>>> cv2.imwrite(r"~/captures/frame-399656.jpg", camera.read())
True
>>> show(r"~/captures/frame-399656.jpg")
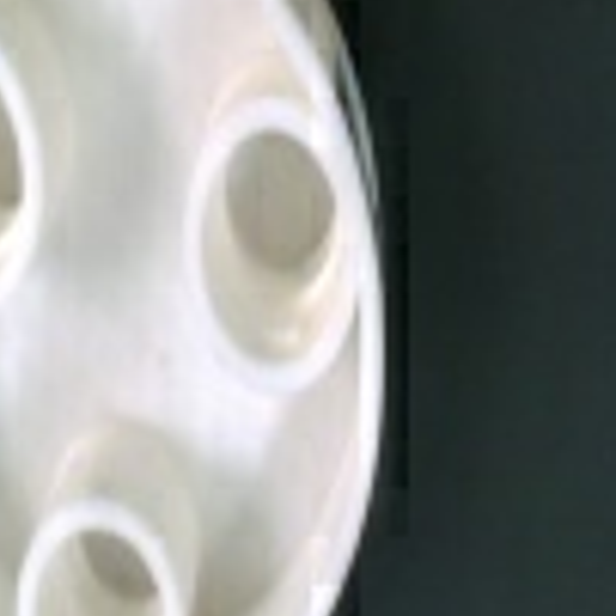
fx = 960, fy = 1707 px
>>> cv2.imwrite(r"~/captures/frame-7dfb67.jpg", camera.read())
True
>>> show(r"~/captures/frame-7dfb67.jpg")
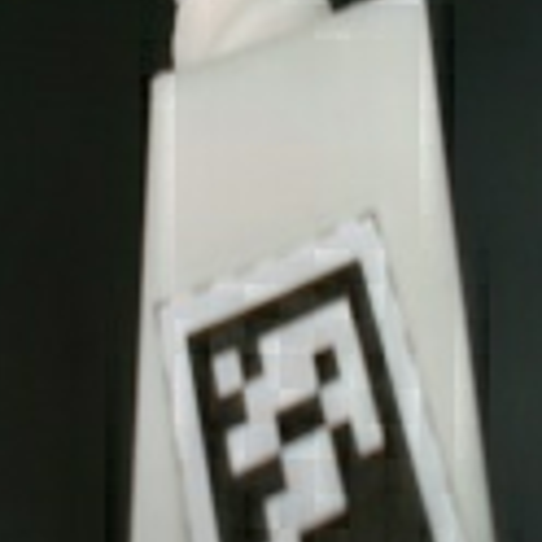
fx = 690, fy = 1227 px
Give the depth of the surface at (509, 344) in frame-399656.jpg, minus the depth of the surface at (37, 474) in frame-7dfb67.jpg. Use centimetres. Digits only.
4.2
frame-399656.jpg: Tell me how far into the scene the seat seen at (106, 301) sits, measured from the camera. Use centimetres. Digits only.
19.9
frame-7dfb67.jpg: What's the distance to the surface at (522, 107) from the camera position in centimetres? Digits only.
20.0
